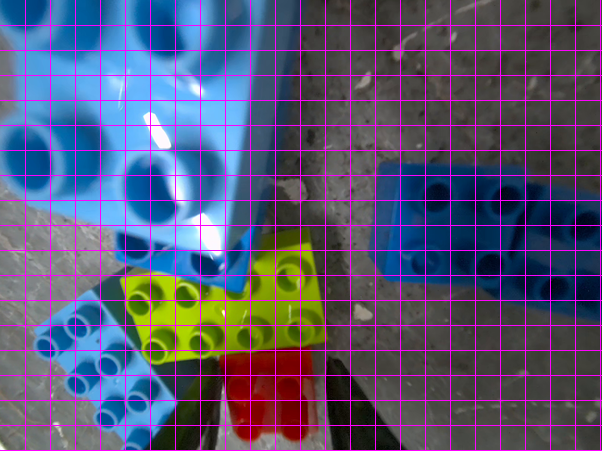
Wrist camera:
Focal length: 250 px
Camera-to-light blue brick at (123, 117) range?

The depth of the light blue brick at (123, 117) is 0.030 m.

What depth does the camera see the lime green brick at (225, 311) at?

Looking through the camera, the lime green brick at (225, 311) is about 0.078 m away.

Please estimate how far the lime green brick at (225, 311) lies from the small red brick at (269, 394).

Taking depth into account, the lime green brick at (225, 311) and the small red brick at (269, 394) are 0.032 m apart.

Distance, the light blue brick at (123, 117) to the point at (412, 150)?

Between the light blue brick at (123, 117) and the point at (412, 150), the distance is 0.082 m.

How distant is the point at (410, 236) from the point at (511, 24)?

A straight line from the point at (511, 24) to the point at (410, 236) would be 0.065 m long.

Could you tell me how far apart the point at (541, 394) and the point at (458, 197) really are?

The point at (458, 197) lies at a distance from the point at (541, 394) of about 0.094 m.

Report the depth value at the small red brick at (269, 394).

The distance from the camera to the small red brick at (269, 394) is 0.086 m.

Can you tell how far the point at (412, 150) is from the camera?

From the viewpoint of this photo, the point at (412, 150) is 0.087 m away.

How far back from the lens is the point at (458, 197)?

The estimated depth of the point at (458, 197) from the camera is 0.070 m.

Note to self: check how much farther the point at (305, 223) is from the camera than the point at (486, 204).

Compared with the point at (486, 204), the point at (305, 223) is farther from the lens by 0.026 m.

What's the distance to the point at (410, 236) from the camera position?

The distance between the camera and the point at (410, 236) comes out to 0.072 m.

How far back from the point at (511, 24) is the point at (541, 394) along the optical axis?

In this image, the point at (541, 394) is behind the point at (511, 24) by roughly 0.029 m.

